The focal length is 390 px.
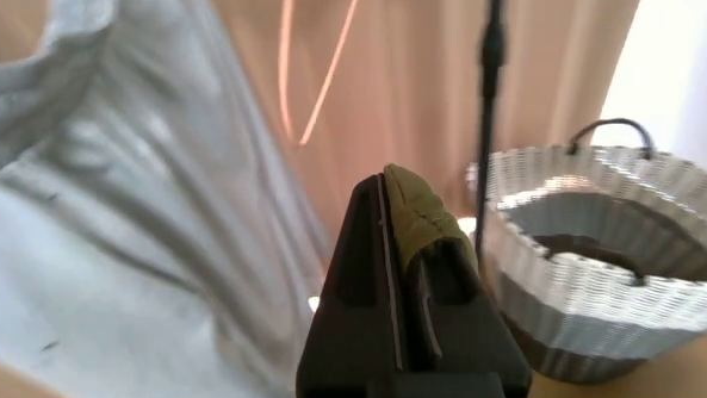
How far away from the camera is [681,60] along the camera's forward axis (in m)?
0.91

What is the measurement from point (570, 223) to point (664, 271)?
0.20 m

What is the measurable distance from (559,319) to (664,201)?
0.34 m

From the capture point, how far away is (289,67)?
63.2cm

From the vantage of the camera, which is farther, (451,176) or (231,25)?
(451,176)

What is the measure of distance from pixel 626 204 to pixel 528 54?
39.5 cm

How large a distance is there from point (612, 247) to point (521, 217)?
22.0cm

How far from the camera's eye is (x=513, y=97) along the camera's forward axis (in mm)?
874

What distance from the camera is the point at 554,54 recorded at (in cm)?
85.1

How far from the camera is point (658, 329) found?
675 millimetres

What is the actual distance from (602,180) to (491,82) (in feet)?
1.92

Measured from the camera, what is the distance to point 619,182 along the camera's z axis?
0.83 metres

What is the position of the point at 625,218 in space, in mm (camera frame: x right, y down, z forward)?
(602, 44, 841)

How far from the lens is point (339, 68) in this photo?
67.2cm

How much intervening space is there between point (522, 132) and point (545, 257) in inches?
16.12

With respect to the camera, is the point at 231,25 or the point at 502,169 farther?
the point at 502,169

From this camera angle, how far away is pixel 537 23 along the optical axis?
0.78m

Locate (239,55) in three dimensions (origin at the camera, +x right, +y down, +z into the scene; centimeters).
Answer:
(-17.4, -21.9, 59.3)

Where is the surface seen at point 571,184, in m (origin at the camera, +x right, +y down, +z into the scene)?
(0.496, -0.034, 0.870)

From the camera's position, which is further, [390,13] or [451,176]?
[451,176]

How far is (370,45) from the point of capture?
0.67m
